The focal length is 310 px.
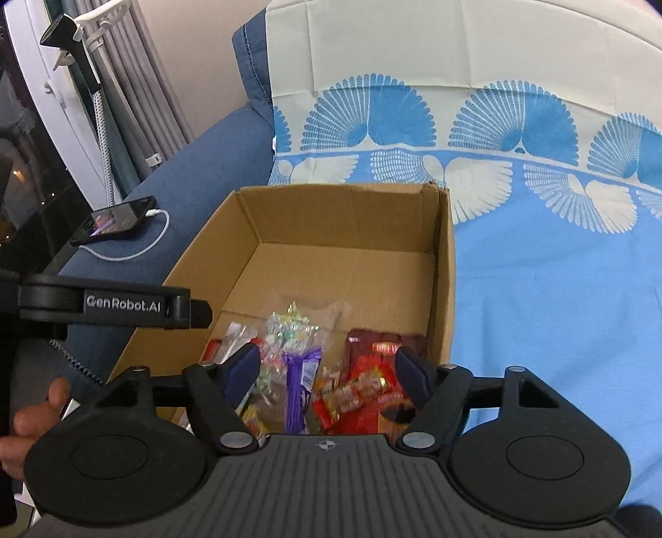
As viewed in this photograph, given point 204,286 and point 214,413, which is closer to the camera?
point 214,413

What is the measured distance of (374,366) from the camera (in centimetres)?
26.1

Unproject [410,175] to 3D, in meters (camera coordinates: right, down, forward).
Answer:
(0.146, -0.182, 0.522)

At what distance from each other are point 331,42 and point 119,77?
64.6cm

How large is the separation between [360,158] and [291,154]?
6.06 inches

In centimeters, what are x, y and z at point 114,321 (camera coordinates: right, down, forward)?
(-8.5, 1.8, 10.1)

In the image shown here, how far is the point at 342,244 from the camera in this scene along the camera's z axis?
1.410ft

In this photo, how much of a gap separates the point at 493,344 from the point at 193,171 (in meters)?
0.51

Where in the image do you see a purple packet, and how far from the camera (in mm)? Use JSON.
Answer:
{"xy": [297, 384], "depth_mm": 275}

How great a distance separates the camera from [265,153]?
0.59 metres

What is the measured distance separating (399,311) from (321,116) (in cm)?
44.0

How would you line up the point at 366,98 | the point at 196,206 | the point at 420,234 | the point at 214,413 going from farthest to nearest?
the point at 366,98 > the point at 196,206 > the point at 420,234 > the point at 214,413

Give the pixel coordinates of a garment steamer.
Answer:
[75,46]

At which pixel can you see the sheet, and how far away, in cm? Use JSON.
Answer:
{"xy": [559, 290], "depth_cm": 32.8}

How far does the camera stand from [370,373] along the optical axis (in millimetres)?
248

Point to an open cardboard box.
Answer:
(444, 265)

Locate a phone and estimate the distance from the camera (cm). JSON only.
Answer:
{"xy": [120, 220], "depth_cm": 35.6}

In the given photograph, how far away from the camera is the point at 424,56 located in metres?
0.45

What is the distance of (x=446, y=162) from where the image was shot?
51.1cm

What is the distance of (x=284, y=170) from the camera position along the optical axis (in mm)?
609

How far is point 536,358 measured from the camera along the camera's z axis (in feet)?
0.93

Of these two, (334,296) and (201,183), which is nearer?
(334,296)
